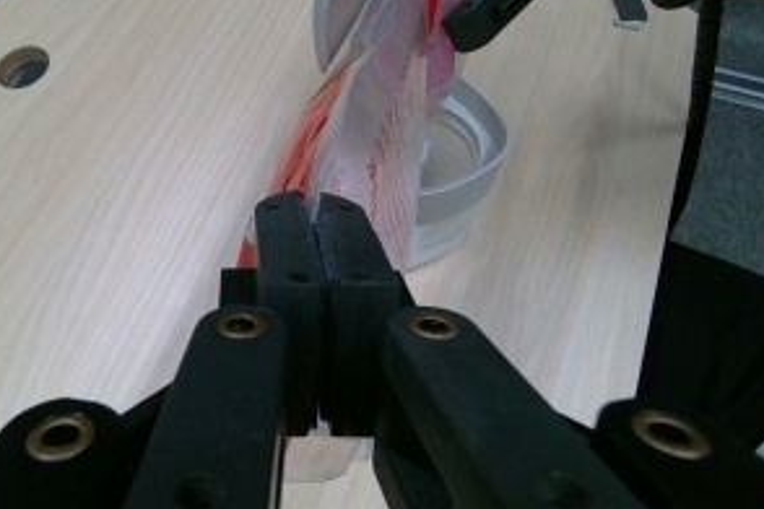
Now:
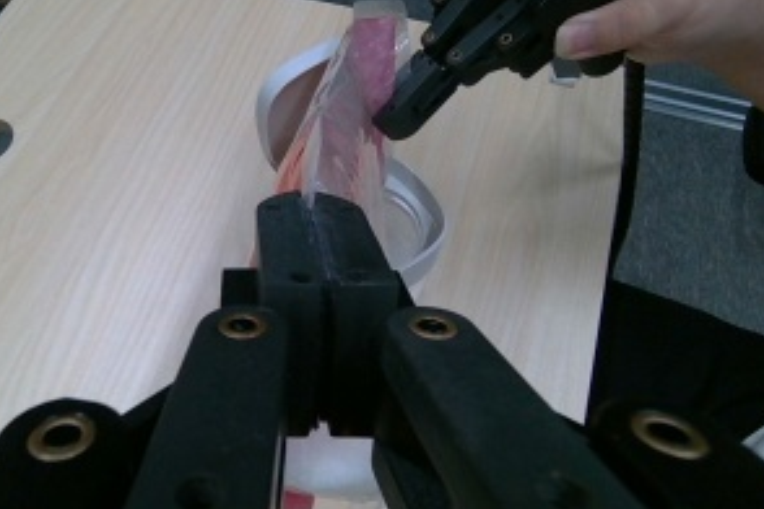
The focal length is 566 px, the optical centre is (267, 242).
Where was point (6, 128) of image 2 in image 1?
[42, 56]
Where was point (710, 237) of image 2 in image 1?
[756, 227]
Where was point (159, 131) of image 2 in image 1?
[199, 63]
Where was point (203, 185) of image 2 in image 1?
[243, 118]
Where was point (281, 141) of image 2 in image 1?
[337, 46]
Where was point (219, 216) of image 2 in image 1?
[258, 149]
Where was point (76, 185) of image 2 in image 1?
[111, 113]
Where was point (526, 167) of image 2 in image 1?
[584, 111]
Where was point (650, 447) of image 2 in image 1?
on the gripper
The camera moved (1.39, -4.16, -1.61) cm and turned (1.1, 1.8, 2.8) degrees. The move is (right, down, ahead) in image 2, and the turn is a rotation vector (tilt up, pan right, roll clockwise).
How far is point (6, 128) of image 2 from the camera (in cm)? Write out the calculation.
Same point in image 1: (42, 56)
Lens distortion: small
With the camera's turn undone = (42, 56) rotated by (-1.1, -1.8, -2.8) degrees = (14, 77)
Parallax in y = 77 - 128 = -51 px
Pixels from centre = 77 - 242 = -165 px
Depth = (focal length × move down - pixels from centre × move ahead) / parallax = (566 × (-4.16) - (-165) × (-1.61)) / (-51) = (-2354.56 - 265.65) / (-51) = -2620.21 / (-51) = 51.4 cm
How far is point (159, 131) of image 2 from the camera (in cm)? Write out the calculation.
Same point in image 1: (199, 63)
Lens distortion: small
With the camera's turn undone = (199, 63) rotated by (-1.1, -1.8, -2.8) degrees = (173, 78)
Parallax in y = 78 - 131 = -53 px
Pixels from centre = 78 - 242 = -164 px
Depth = (focal length × move down - pixels from centre × move ahead) / parallax = (566 × (-4.16) - (-164) × (-1.61)) / (-53) = (-2354.56 - 264.04) / (-53) = -2618.6 / (-53) = 49.4 cm
